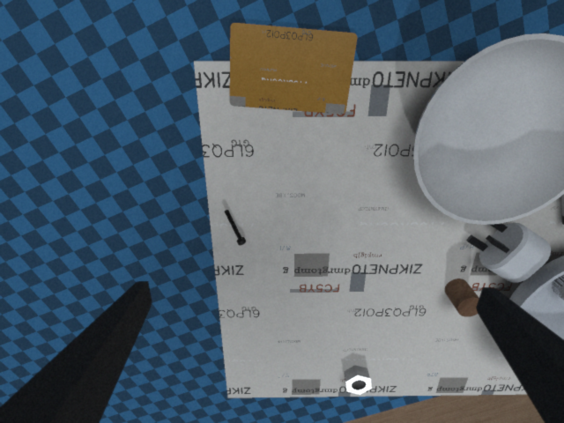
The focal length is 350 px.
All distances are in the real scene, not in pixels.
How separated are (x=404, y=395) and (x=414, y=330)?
10.0cm

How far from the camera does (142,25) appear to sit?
0.23 meters

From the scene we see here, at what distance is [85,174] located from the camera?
11.01 inches

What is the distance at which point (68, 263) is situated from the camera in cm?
31.7

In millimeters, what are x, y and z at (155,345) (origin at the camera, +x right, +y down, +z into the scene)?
(-131, 138, 362)

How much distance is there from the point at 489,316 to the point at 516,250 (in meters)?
0.22

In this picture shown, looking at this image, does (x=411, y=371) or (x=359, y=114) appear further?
(x=411, y=371)

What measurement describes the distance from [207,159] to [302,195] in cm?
8.2

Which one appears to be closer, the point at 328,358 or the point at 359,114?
the point at 359,114

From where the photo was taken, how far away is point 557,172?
0.849 ft

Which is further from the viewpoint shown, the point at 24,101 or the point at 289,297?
the point at 289,297

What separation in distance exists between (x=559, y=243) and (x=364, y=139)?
208 millimetres

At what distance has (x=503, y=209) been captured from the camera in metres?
0.27

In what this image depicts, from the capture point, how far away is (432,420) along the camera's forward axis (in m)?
1.58

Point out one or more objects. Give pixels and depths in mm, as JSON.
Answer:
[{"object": "plug", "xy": [512, 251], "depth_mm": 280}, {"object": "cylinder", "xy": [462, 297], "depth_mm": 309}, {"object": "bowl", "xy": [496, 133], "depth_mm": 264}, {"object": "nut", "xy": [359, 383], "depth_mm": 382}, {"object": "bolt", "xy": [240, 239], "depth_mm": 301}, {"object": "card", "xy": [290, 68], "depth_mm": 245}]

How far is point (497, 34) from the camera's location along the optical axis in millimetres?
240

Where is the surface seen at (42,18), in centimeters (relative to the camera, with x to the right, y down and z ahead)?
(-15.9, -12.8, 23.2)

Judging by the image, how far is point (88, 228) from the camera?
0.989ft
